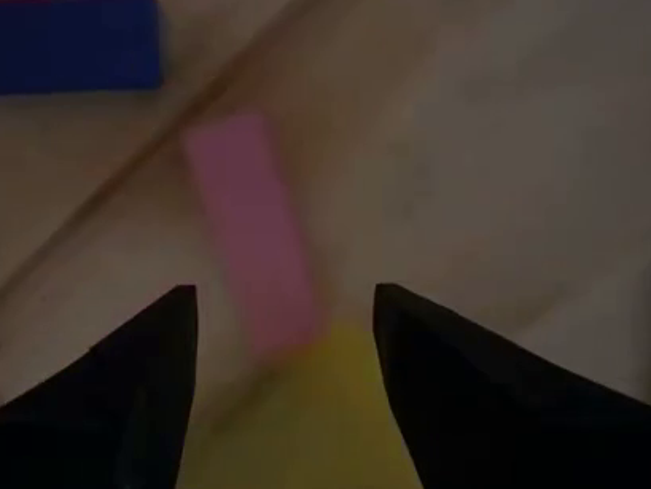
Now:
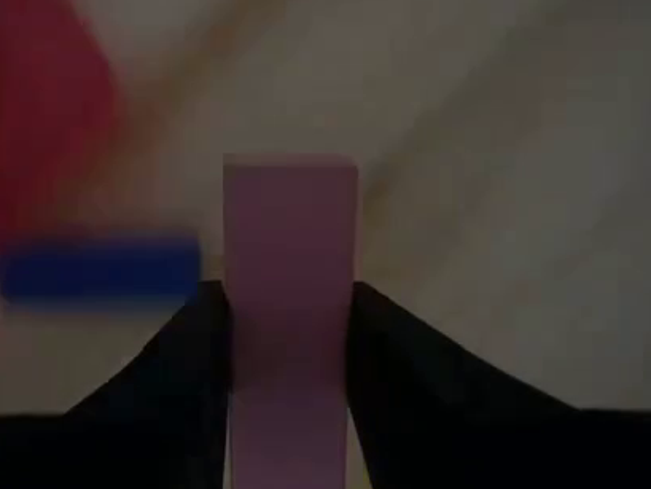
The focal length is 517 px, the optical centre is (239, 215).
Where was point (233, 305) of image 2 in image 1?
on the gripper
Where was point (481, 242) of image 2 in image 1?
[497, 13]
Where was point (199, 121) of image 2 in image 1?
out of view
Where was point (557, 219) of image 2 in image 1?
out of view
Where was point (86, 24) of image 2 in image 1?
out of view
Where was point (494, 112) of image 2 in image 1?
out of view
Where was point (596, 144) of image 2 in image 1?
out of view
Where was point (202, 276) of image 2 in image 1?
[162, 62]
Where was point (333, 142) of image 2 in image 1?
out of view
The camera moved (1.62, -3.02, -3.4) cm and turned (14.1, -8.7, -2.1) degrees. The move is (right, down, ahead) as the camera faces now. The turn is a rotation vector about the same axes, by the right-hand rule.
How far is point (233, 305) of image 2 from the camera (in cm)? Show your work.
In image 1: it moves with the camera, so can't triangulate
Estimated depth ~ 10.2 cm
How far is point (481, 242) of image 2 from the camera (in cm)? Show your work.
In image 1: (497, 13)
Lens distortion: small
With the camera's turn undone = (497, 13) rotated by (-14.1, 8.7, 2.1) degrees = (589, 149)
Parallax in x = 589 - 481 = 108 px
Pixels from centre = 589 - 239 = 350 px
Depth = (focal length * move right - pixels from centre * move ahead) / parallax = (517 * 1.62 - 350 * (-3.4)) / 108 = (837.54 - (-1190)) / 108 = 2027.54 / 108 = 18.8 cm
